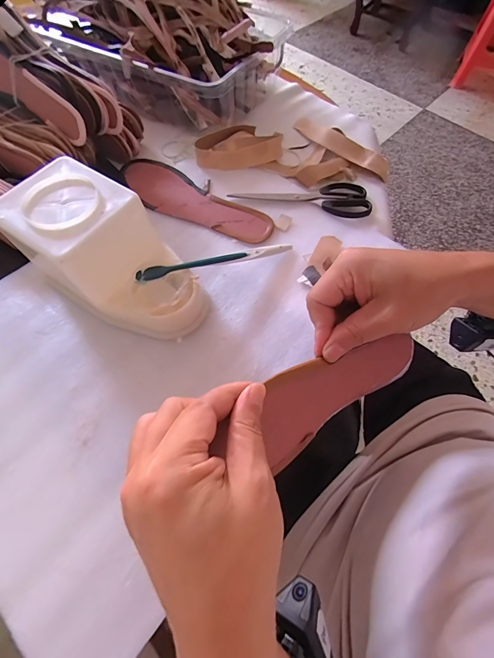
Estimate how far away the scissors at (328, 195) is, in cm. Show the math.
Opposite edges: (229, 198), (367, 198)
True size parallel to the image plane ≈ 20.3 cm
Apparent size = 367 - 229 = 138 px
Focal length ≈ 330 px
Distance = focal length · true size / apparent size = 330 · 20.3 / 138 = 48.5 cm
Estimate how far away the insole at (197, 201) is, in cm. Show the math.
Opposite edges: (121, 172), (272, 232)
True size parallel to the image plane ≈ 23.3 cm
Apparent size = √((272 - 121)² + (232 - 172)²) = 162 px
Distance = focal length · true size / apparent size = 330 · 23.3 / 162 = 47.5 cm
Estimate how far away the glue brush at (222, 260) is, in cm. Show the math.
Opposite edges: (135, 279), (291, 245)
True size parallel to the image plane ≈ 18.4 cm
Apparent size = √((291 - 135)² + (279 - 245)²) = 160 px
Distance = focal length · true size / apparent size = 330 · 18.4 / 160 = 37.9 cm
